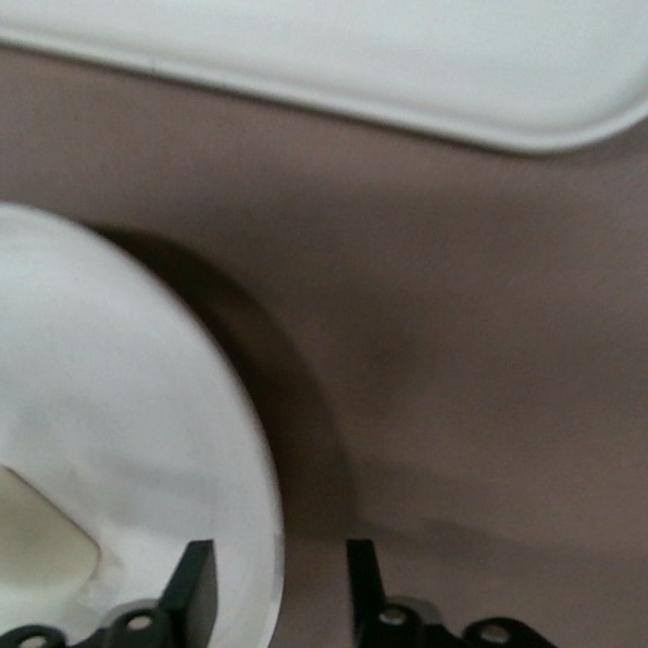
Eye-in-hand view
What distance along the pointing axis separates the jaws from the plate at x=3, y=336? (Unit: centimetres) Answer in JSON. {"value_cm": 5.7}
For alignment with the plate at x=3, y=336, would you move the gripper left or right? Answer in JSON. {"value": "left"}
